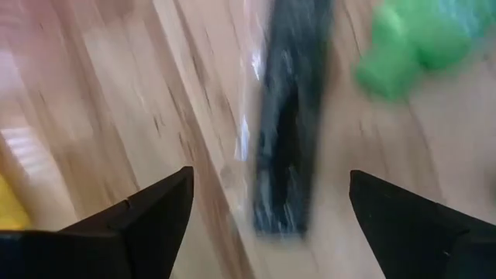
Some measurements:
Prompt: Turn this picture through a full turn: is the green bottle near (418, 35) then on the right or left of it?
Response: Right.

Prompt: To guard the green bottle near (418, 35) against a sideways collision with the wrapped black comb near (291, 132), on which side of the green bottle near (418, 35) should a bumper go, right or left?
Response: Left.

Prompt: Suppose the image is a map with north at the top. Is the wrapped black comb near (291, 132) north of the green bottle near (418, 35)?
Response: No.

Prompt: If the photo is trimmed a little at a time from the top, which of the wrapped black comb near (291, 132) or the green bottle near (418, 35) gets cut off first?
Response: The green bottle.

